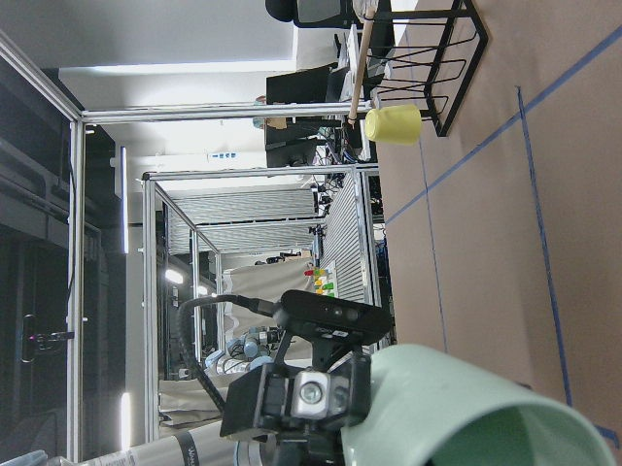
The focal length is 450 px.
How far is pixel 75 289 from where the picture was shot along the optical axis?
125.6 centimetres

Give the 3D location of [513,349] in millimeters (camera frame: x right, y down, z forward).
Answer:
(305, 178, 681)

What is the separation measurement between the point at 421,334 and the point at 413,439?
102.6 centimetres

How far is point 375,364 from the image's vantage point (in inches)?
8.02

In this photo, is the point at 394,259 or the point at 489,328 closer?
the point at 489,328

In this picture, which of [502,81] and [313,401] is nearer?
[313,401]

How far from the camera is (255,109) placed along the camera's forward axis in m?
1.383

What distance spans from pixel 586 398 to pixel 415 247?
2.041 ft

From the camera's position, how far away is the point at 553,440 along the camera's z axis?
0.192 meters

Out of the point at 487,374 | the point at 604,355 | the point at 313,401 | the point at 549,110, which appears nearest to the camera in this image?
the point at 487,374

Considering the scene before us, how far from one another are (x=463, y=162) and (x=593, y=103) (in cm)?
33.3

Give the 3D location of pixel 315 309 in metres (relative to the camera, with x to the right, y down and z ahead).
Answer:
(0.002, 0.055, 0.316)

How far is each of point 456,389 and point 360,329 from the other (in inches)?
6.24

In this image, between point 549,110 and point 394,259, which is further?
point 394,259

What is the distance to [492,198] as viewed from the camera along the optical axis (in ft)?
2.337

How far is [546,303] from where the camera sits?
0.587 metres

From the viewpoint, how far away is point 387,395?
177mm

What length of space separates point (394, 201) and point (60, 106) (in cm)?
98.6

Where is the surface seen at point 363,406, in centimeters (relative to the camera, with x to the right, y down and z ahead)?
(2.0, 6.9, 17.8)

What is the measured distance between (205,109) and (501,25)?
94.1cm

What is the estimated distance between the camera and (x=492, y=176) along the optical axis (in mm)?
707

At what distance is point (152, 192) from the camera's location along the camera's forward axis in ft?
6.370

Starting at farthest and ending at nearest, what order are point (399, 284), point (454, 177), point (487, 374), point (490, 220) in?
point (399, 284) > point (454, 177) > point (490, 220) > point (487, 374)
